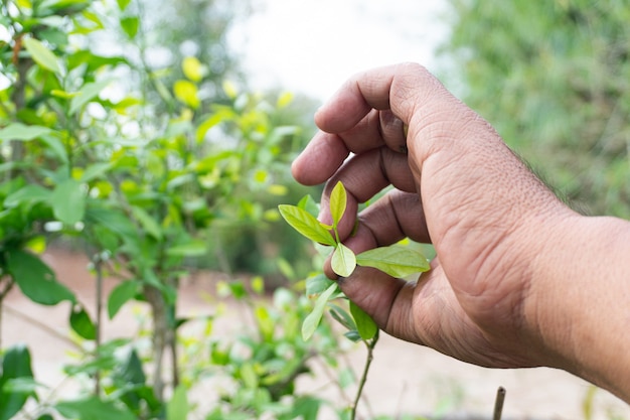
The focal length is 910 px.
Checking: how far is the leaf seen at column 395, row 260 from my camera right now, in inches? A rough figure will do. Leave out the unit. 12
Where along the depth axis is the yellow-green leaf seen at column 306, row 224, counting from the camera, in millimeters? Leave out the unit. 292
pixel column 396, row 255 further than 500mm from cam No.
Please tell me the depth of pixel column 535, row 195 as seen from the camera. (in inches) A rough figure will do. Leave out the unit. 11
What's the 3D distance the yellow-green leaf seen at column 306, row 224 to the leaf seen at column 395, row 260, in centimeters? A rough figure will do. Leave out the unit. 3
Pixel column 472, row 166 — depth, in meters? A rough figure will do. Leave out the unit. 0.28
